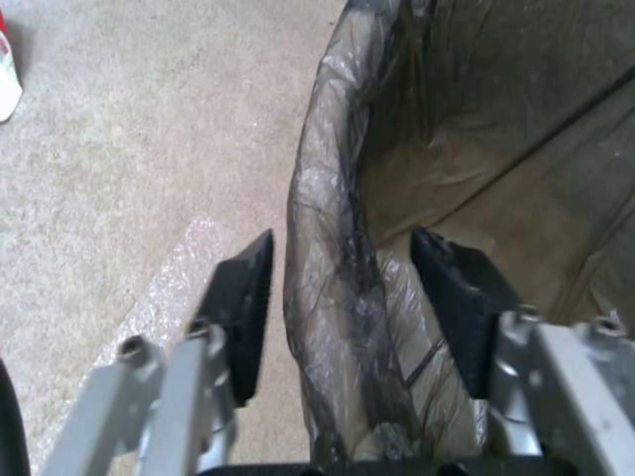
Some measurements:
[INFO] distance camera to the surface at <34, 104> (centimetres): 33
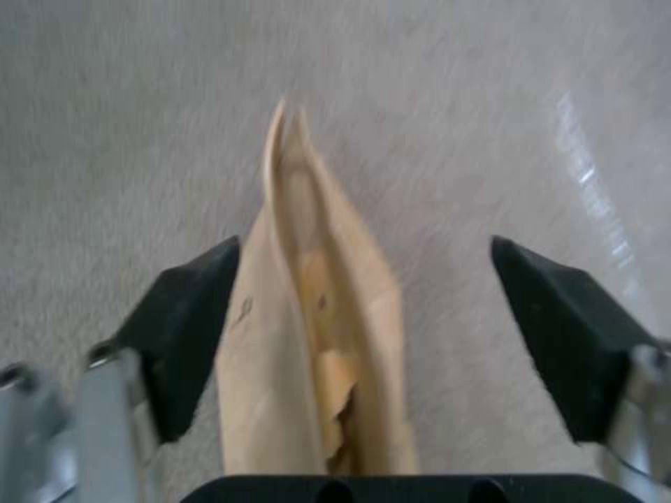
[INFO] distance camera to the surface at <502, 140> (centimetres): 25
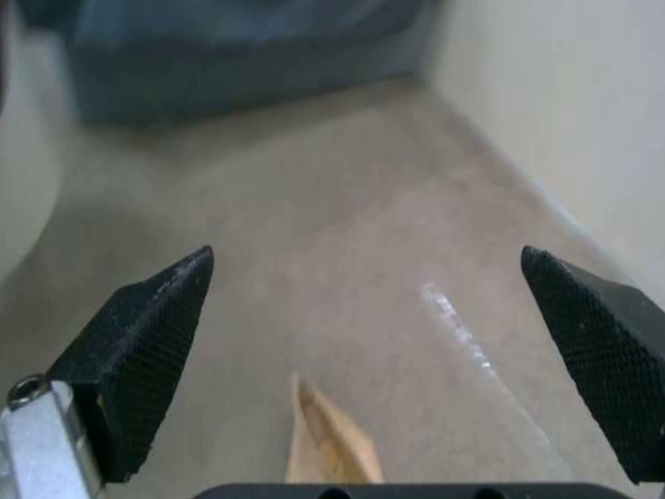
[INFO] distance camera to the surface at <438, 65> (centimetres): 88
